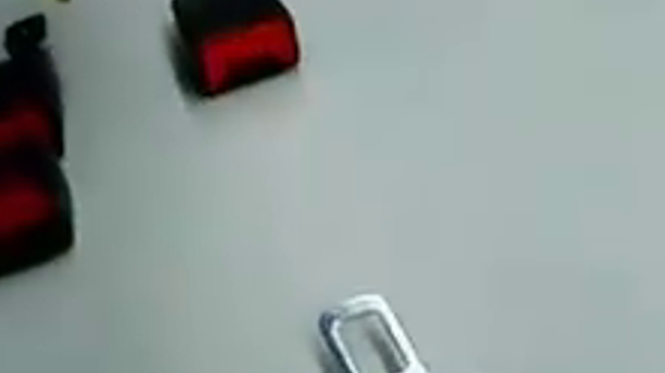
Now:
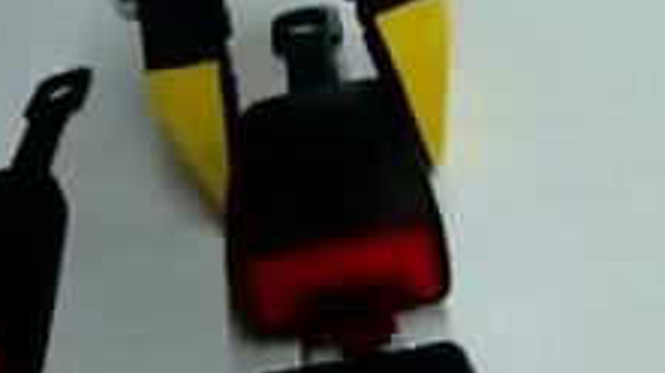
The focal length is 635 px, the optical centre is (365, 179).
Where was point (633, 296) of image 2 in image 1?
[400, 58]
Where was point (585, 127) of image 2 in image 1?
out of view
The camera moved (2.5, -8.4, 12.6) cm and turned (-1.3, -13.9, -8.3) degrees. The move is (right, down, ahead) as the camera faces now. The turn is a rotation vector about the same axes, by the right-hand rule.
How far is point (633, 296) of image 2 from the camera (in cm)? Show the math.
Match in image 1: (400, 58)
Lens distortion: too large to triangulate
Depth by eye ~ 15.0 cm
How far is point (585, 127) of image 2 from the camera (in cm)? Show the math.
Match in image 1: out of view, so can't triangulate
Depth by eye ~ 19.5 cm
